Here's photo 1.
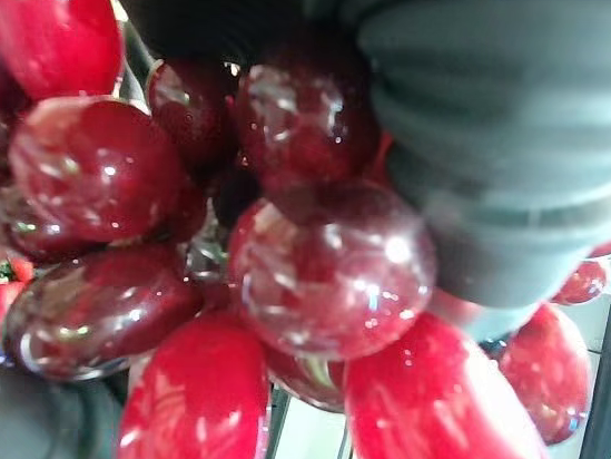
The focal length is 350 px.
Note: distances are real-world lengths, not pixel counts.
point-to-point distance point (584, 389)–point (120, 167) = 11.3 centimeters
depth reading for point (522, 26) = 3.8 centimeters
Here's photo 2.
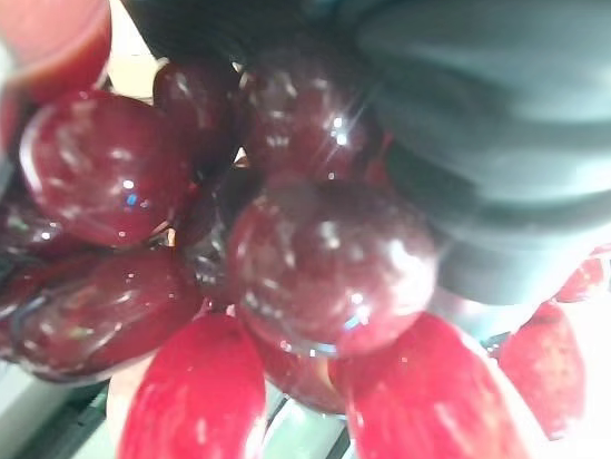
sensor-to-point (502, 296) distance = 6.0 centimeters
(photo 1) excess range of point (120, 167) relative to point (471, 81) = 2.1 centimeters
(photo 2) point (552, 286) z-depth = 5.9 centimeters
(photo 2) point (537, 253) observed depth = 5.2 centimeters
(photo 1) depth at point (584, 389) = 8.2 centimeters
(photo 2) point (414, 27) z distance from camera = 4.1 centimeters
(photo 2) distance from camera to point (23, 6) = 6.1 centimeters
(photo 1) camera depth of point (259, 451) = 6.4 centimeters
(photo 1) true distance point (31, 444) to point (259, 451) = 6.3 centimeters
